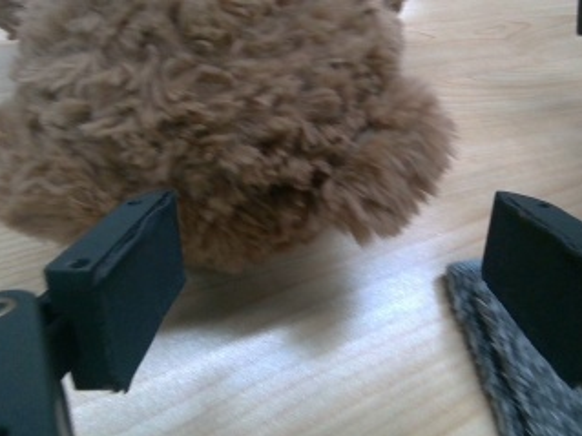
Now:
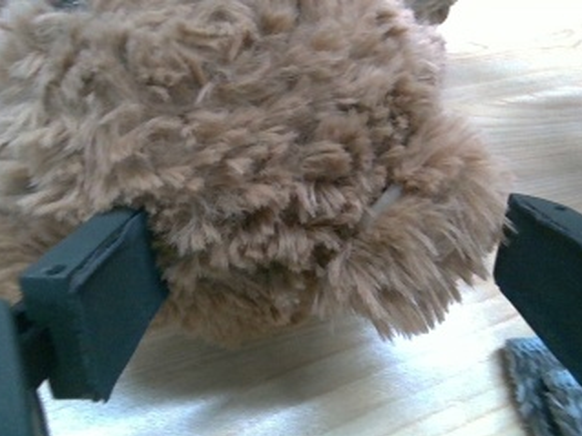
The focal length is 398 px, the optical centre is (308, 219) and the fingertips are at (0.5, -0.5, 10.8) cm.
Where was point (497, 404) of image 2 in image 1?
[440, 315]
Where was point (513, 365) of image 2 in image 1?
[452, 283]
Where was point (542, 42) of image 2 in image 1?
[480, 35]
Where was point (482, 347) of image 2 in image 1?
[429, 274]
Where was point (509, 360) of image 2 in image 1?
[449, 280]
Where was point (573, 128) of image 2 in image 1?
[505, 106]
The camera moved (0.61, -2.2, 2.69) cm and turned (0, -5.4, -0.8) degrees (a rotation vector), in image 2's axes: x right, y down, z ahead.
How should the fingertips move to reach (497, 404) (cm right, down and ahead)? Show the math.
Same point in image 1: (440, 315)
Lens distortion: small
Corrected for the turn = (440, 315) rotated by (0, 5.4, 0.8) degrees = (482, 321)
Parallax in y = 321 − 404 = -83 px
Pixels from centre = 321 − 219 = 102 px
Depth = (focal length × move down − pixels from centre × move ahead) / parallax = (398 × (-2.2) − 102 × 2.69) / (-83) = (-875.6 − 274.38) / (-83) = -1149.98 / (-83) = 13.9 cm
Right of the camera = (x − centre x) × depth / focal length = (497 − 308) × 13.9 / 398 = 6.6 cm
Down from the camera = (y − centre y) × depth / focal length = (404 − 219) × 13.9 / 398 = 6.5 cm
From the fingertips = (right, down, depth) − fingertips = (6.6, 6.5, 13.9) − (0.5, -0.5, 10.8) = (6.1, 7.0, 3.1) cm
Between the fingers? no
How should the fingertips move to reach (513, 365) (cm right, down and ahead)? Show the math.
Same point in image 1: (452, 283)
Lens distortion: small
Corrected for the turn = (452, 283) rotated by (0, 5.4, 0.8) degrees = (495, 288)
Parallax in y = 288 − 365 = -77 px
Pixels from centre = 288 − 219 = 69 px
Depth = (focal length × move down − pixels from centre × move ahead) / parallax = (398 × (-2.2) − 69 × 2.69) / (-77) = (-875.6 − 185.61) / (-77) = -1061.21 / (-77) = 13.8 cm
Right of the camera = (x − centre x) × depth / focal length = (513 − 308) × 13.8 / 398 = 7.1 cm
Down from the camera = (y − centre y) × depth / focal length = (365 − 219) × 13.8 / 398 = 5.1 cm
From the fingertips = (right, down, depth) − fingertips = (7.1, 5.1, 13.8) − (0.5, -0.5, 10.8) = (6.6, 5.6, 3.0) cm
Between the fingers? no
